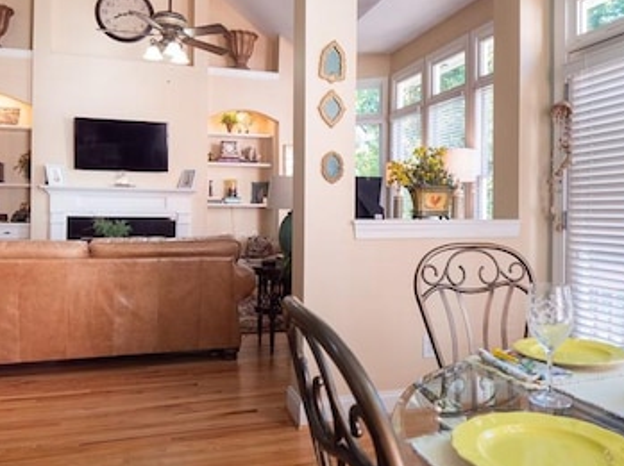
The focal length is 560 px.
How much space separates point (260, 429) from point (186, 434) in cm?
35

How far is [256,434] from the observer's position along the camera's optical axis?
2.78 m

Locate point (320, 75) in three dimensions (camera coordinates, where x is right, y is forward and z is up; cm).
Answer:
(5, 289, 83)

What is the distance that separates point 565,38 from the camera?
3.10 metres

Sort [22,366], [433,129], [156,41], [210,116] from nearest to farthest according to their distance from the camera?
[22,366] < [156,41] < [433,129] < [210,116]

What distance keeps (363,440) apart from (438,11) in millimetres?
5149

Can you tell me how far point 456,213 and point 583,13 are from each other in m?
2.61

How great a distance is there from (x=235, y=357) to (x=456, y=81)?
13.2 ft

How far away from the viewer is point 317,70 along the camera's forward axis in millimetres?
2880

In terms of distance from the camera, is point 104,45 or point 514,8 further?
point 104,45

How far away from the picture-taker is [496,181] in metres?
3.45

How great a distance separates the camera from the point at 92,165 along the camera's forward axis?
7.13 meters

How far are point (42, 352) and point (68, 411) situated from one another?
80 cm

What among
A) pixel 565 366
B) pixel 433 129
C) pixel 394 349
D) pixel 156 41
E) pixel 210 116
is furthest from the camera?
pixel 210 116

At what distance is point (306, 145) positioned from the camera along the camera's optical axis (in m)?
2.87

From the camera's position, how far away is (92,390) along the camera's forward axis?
3434 millimetres

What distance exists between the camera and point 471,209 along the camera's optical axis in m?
5.77

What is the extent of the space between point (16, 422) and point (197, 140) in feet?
16.8

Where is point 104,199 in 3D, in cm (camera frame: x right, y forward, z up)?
(-260, 716, 44)

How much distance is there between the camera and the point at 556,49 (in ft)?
10.4

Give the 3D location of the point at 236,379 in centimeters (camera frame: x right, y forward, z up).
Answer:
(-47, 365, -93)

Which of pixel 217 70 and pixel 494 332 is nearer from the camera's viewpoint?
pixel 494 332

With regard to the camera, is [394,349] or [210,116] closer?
[394,349]
